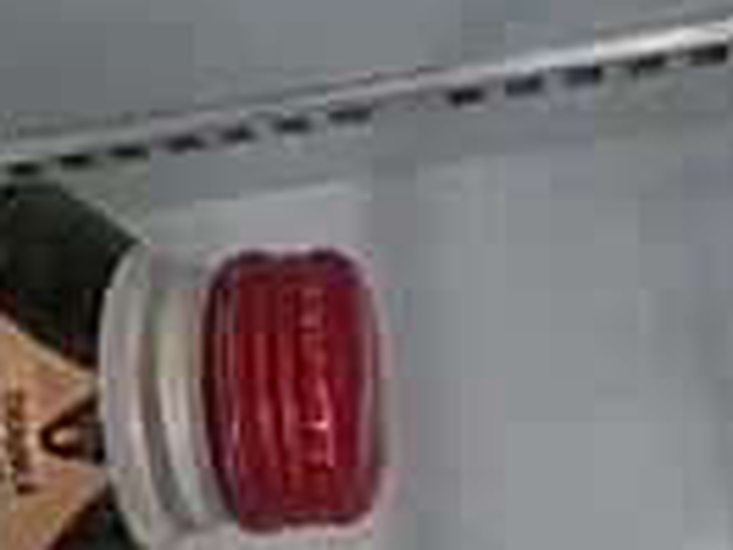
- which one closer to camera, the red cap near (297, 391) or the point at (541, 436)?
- The red cap near (297, 391)
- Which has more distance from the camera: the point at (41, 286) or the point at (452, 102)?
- The point at (452, 102)
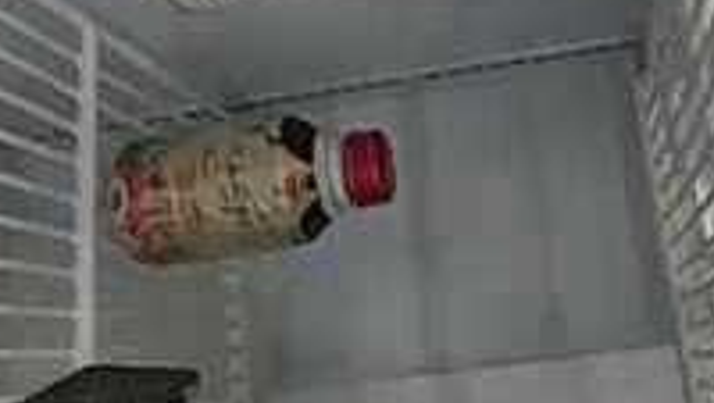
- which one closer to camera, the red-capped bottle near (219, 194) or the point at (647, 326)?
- The red-capped bottle near (219, 194)
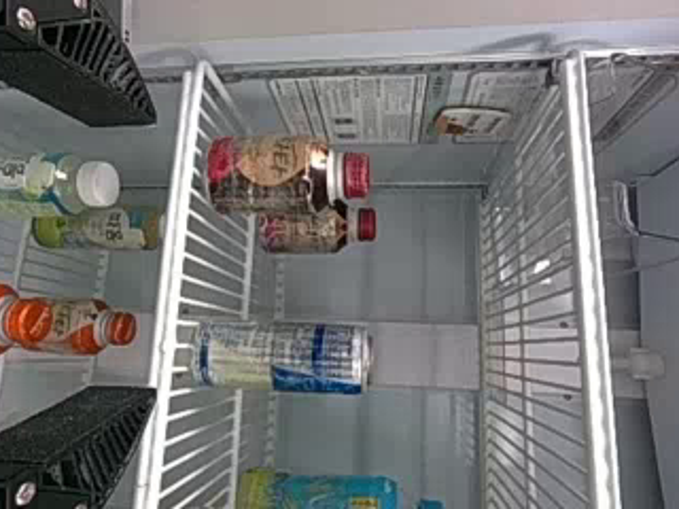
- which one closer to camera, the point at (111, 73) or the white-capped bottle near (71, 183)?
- The point at (111, 73)
